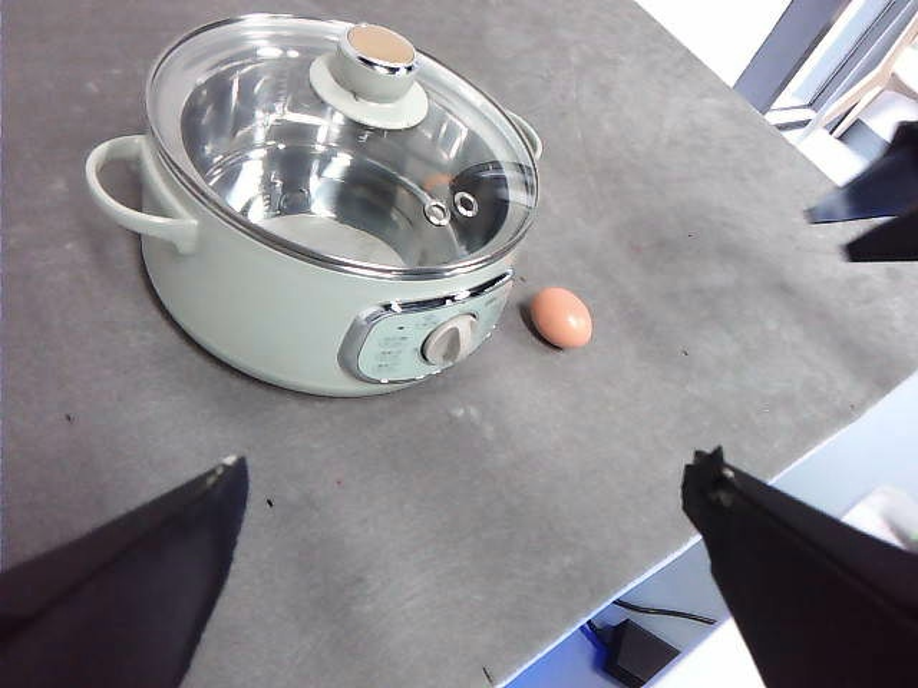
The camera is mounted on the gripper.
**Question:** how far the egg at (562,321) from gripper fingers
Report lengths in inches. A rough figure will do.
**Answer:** around 16 inches

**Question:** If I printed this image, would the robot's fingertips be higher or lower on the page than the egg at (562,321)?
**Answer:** lower

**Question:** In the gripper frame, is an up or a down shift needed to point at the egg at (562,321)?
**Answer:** down

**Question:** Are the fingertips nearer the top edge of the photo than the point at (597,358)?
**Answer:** no

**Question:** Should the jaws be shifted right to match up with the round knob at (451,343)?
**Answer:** no

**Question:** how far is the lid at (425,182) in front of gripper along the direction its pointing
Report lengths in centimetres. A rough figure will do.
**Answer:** around 39 centimetres

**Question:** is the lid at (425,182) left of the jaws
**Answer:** yes

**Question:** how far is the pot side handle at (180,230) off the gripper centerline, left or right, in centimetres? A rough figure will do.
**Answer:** left: 15 centimetres

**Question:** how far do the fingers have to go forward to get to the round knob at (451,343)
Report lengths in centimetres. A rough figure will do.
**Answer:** around 25 centimetres

